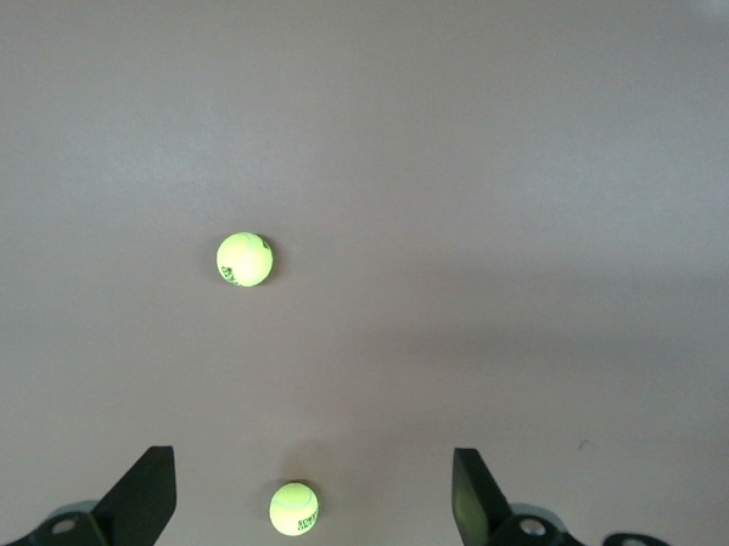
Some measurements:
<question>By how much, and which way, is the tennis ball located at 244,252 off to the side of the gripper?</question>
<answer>Around 11.0 centimeters to the left.</answer>
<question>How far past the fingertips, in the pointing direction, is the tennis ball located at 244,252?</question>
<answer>Roughly 41.2 centimeters ahead of the tips.</answer>
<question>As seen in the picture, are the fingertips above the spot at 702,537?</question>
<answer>Yes.</answer>
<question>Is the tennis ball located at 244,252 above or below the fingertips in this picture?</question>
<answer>In the picture, the tennis ball located at 244,252 is above the fingertips.</answer>
